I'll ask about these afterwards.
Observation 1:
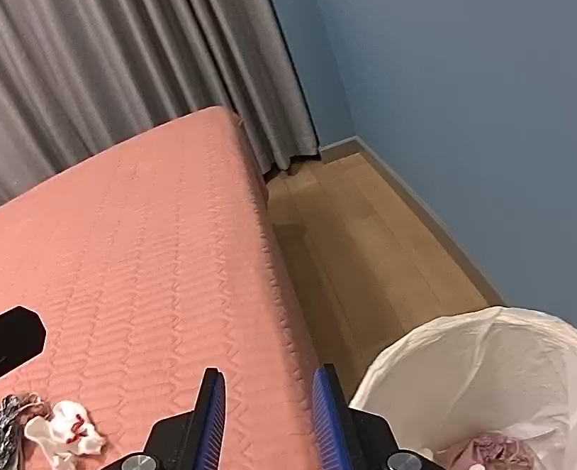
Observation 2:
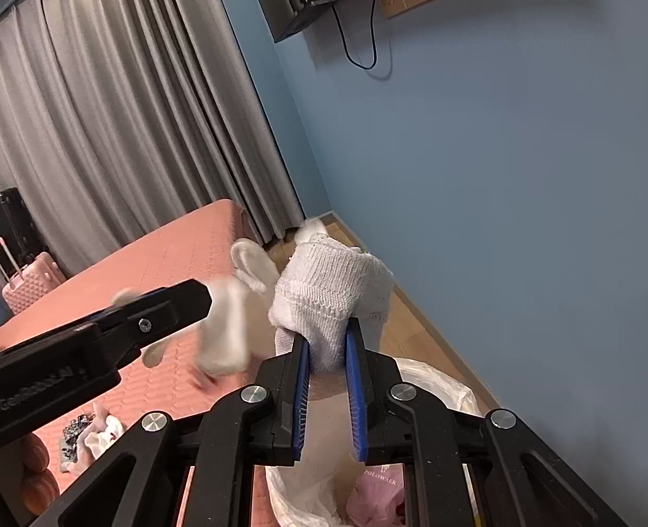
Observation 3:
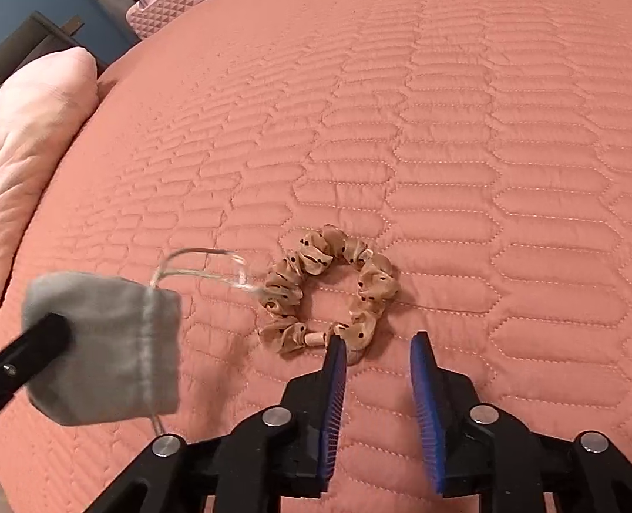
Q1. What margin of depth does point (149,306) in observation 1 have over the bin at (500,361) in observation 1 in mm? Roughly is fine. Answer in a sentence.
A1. The additional distance from the camera to point (149,306) in observation 1, beyond the bin at (500,361) in observation 1, is 167 mm.

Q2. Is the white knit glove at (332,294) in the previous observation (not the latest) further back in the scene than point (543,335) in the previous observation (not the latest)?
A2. no

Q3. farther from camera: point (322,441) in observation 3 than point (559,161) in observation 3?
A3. no

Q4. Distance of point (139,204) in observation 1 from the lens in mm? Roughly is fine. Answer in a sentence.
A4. The camera is separated from point (139,204) in observation 1 by 829 mm.

